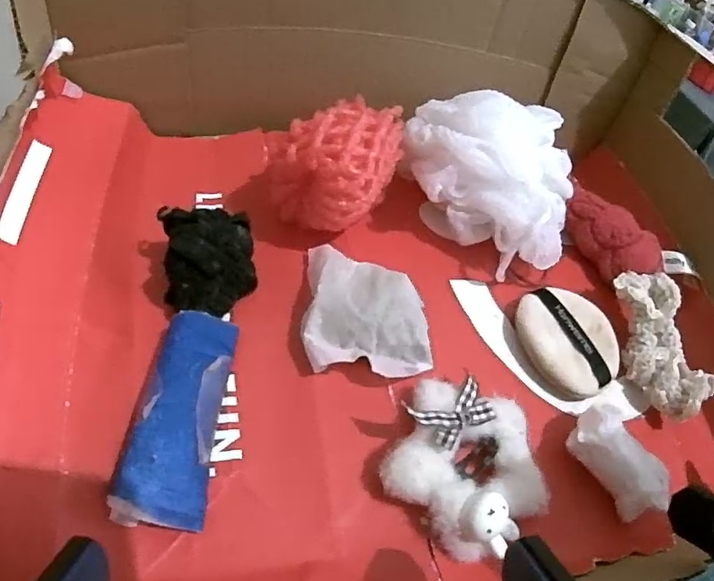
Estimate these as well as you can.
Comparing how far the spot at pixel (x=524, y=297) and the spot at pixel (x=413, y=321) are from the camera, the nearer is the spot at pixel (x=413, y=321).
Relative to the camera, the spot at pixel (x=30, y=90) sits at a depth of 16.4 centimeters.
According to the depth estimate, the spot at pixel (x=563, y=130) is 29.8 centimeters from the camera.
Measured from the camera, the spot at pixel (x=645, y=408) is 19.6 centimeters away.
